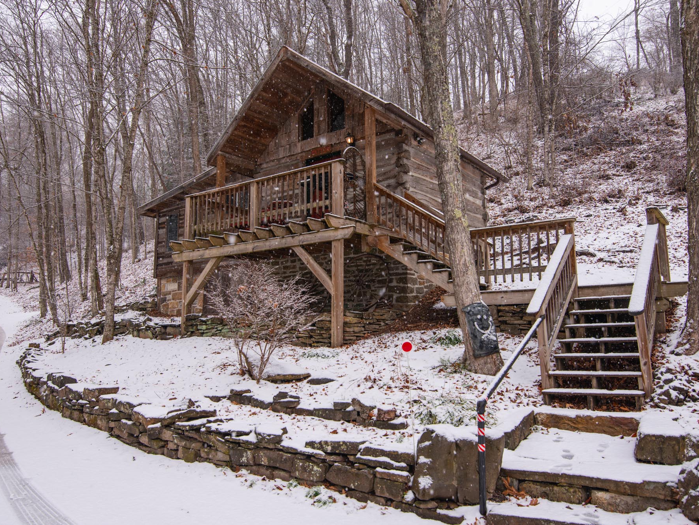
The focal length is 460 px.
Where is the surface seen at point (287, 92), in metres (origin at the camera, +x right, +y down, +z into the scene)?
(-1.74, -4.77, 12.93)

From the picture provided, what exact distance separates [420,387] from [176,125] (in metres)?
24.4

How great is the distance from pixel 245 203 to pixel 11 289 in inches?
1115

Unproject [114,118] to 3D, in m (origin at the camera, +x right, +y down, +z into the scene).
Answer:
(-9.90, -6.04, 19.41)

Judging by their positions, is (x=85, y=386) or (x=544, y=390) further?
(x=85, y=386)

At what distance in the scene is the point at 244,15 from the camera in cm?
2271

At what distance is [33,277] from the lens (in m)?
33.9

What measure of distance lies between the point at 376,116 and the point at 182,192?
28.9ft

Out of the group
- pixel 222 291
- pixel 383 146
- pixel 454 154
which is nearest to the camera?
pixel 454 154

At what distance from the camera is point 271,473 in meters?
5.28

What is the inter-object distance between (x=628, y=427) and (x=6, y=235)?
151 feet

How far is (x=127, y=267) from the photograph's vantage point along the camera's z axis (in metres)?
26.8

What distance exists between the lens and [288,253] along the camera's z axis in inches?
520

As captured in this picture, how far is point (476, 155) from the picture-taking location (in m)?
22.8

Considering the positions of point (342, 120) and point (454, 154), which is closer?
point (454, 154)

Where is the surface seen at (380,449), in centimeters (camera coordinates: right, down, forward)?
(31, 185, 455)

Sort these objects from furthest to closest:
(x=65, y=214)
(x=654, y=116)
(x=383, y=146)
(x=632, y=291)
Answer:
(x=65, y=214), (x=654, y=116), (x=383, y=146), (x=632, y=291)

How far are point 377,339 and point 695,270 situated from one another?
17.2 ft

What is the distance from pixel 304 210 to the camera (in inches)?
385

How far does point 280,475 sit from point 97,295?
572 inches

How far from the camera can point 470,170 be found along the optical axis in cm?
1438

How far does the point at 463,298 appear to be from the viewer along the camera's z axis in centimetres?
696
